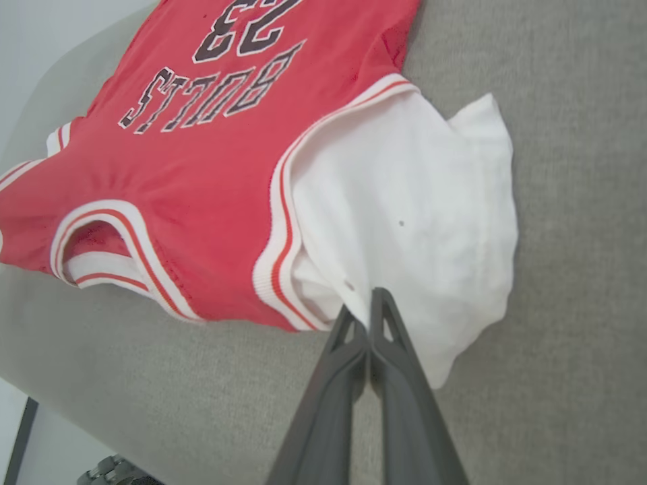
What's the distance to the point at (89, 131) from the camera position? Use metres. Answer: 0.323
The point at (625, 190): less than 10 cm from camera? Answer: No
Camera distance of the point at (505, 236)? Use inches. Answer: 5.5
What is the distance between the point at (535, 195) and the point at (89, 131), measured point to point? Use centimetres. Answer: 36.9
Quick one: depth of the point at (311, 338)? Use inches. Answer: 7.5
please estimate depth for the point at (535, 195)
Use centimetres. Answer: 14.7
